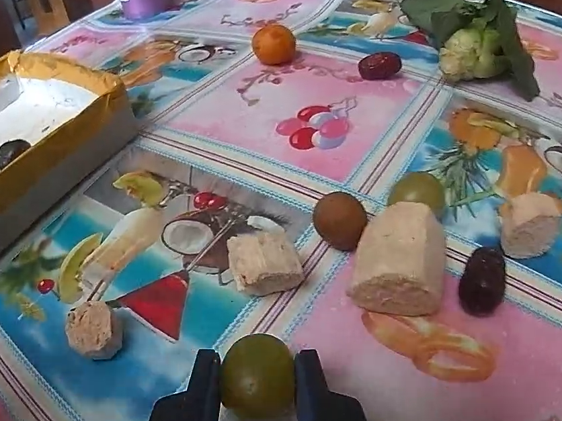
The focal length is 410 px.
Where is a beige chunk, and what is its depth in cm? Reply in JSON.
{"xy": [398, 268], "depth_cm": 12.5}
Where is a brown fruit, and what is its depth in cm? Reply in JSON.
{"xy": [339, 217], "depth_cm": 15.6}
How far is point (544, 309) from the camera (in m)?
0.135
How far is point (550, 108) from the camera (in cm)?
22.0
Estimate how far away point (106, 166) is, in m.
0.227
